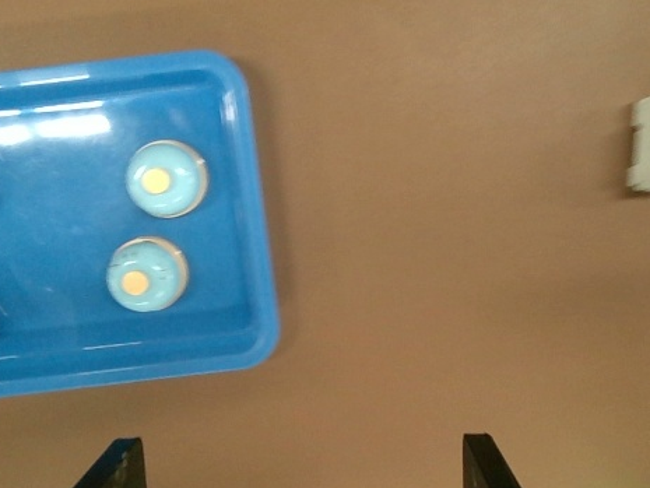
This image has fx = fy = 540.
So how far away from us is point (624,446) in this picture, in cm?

About 51.2cm.

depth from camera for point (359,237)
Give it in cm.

About 47.6cm.

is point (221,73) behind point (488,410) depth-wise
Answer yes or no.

No.

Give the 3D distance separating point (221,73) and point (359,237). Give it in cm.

About 17.6cm.

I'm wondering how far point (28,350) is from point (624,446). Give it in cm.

About 56.7cm.

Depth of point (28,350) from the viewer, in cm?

About 49.0cm.

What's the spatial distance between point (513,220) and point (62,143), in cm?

About 39.3cm.

